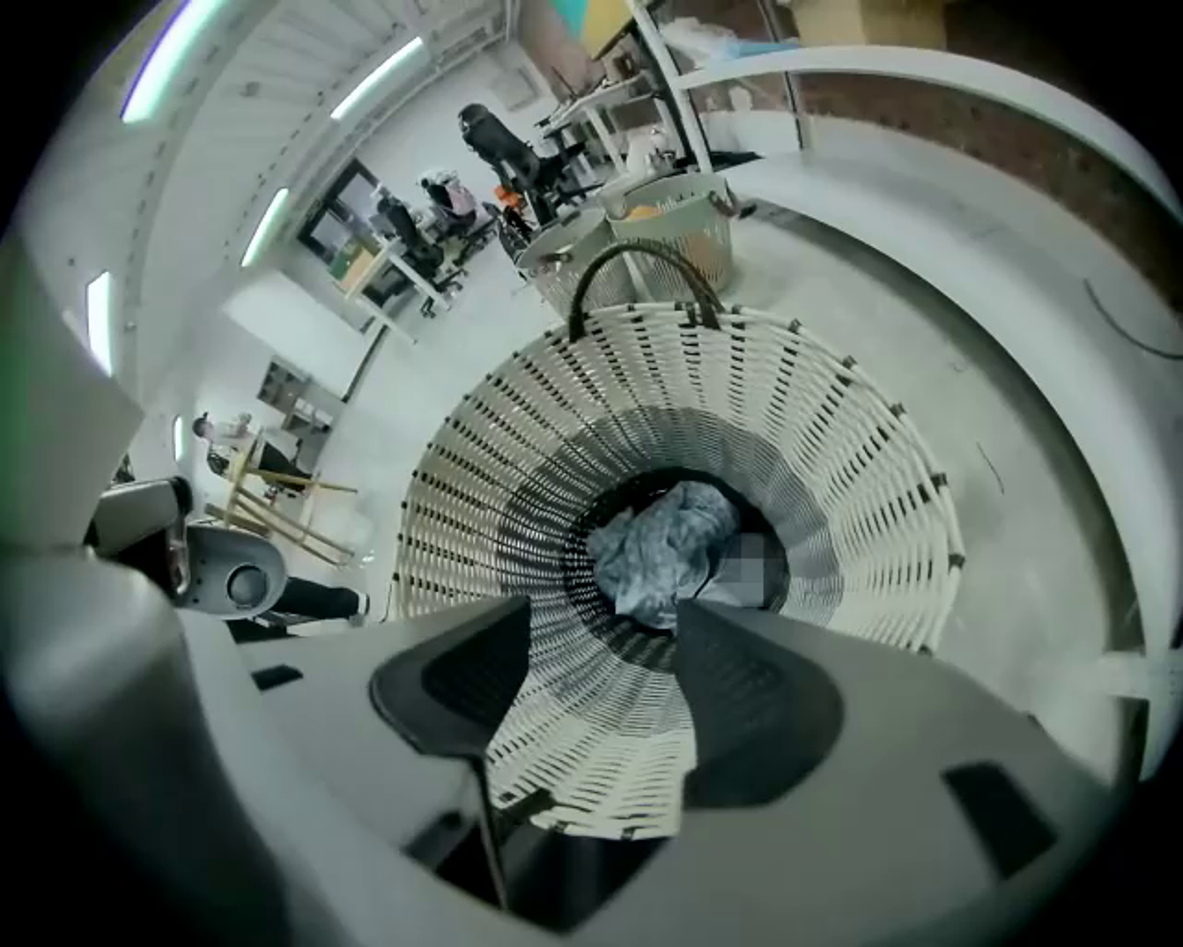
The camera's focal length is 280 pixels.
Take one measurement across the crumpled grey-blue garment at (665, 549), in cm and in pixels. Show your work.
Real span ≈ 19.2 cm
Endpoints: (614, 516), (707, 577)
Apparent span = √((707 - 614)² + (577 - 516)²) = 111 px
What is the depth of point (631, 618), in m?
0.427
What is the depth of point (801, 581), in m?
0.272
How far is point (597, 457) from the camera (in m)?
0.417
